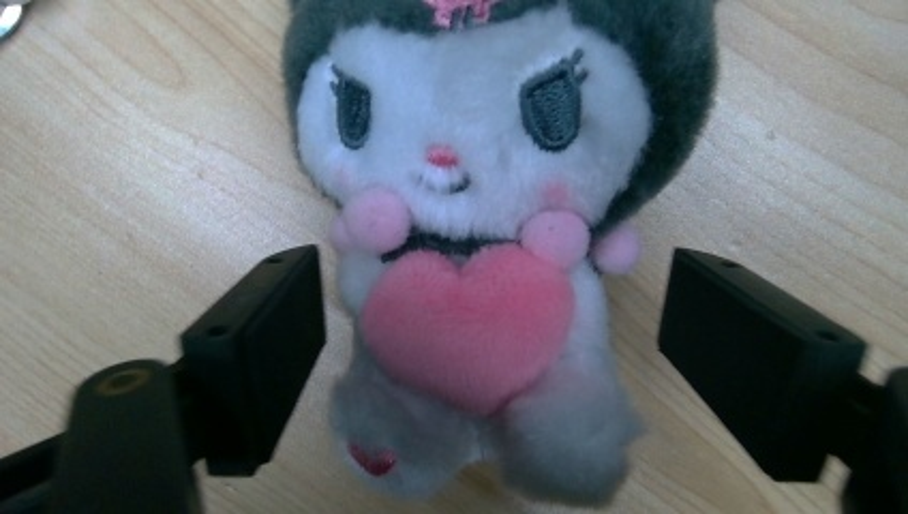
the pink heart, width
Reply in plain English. Close to 0.027 meters.
